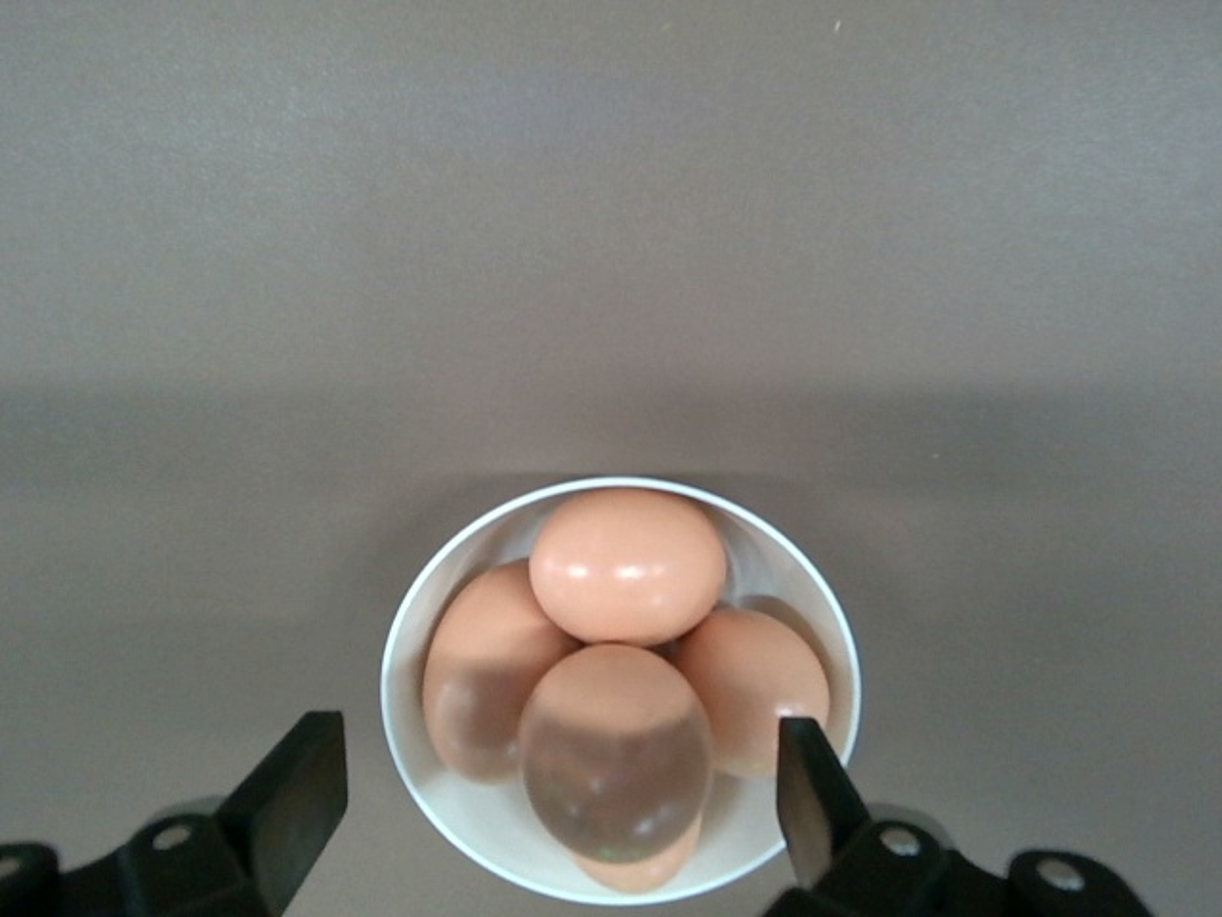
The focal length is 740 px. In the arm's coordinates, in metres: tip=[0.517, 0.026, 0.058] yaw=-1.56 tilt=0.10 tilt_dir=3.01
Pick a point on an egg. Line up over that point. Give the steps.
Egg: pixel (615, 751)
Spot straight below the gripper: (567, 730)
Offset right in the image ≈ 0.010 m
Offset up in the image ≈ -0.003 m
Image right, in the arm's axes = (cos(yaw), sin(yaw)) = (cos(-1.56), sin(-1.56)) = (0.011, -1.000)
Image up, in the arm's axes = (-sin(yaw), cos(yaw)) = (1.000, 0.011)
Move = offset right × image right + offset up × image up = 0.010 × (0.011, -1.000) + (-0.003) × (1.000, 0.011) = (-0.003, -0.010) m
New position = tip + move = (0.517, 0.026) + (-0.003, -0.010) = (0.514, 0.016) m
Distance to move = √((-0.003)² + (-0.010)²) = 0.010 m
Lined up to begin with (within 0.02 m)? 0.010 < 0.02, so yes
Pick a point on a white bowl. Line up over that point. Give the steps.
White bowl: pixel (413, 642)
Spot straight below the gripper: (567, 730)
Offset right in the image ≈ -0.042 m
Offset up in the image ≈ 0.006 m
Image right, in the arm's axes = (cos(yaw), sin(yaw)) = (cos(-1.56), sin(-1.56)) = (0.011, -1.000)
Image up, in the arm's axes = (-sin(yaw), cos(yaw)) = (1.000, 0.011)
Move = offset right × image right + offset up × image up = -0.042 × (0.011, -1.000) + 0.006 × (1.000, 0.011) = (0.006, 0.042) m
New position = tip + move = (0.517, 0.026) + (0.006, 0.042) = (0.523, 0.068) m
Distance to move = √(0.006² + 0.042²) = 0.042 m
Lined up to begin with (within 0.02 m)? 0.042 ≥ 0.02, so no
